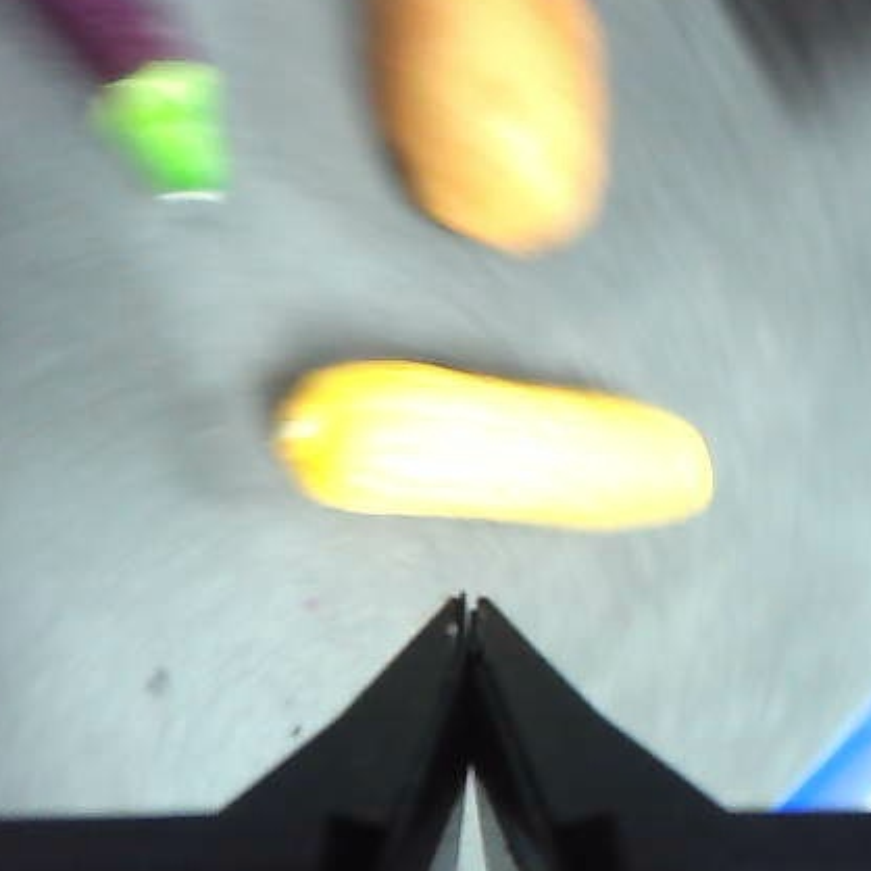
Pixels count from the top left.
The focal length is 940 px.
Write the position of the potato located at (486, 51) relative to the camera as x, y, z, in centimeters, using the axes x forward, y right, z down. [24.9, 0.5, -10.2]
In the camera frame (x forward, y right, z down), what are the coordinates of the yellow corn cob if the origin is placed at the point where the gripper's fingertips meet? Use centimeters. [10.5, -2.3, -2.7]
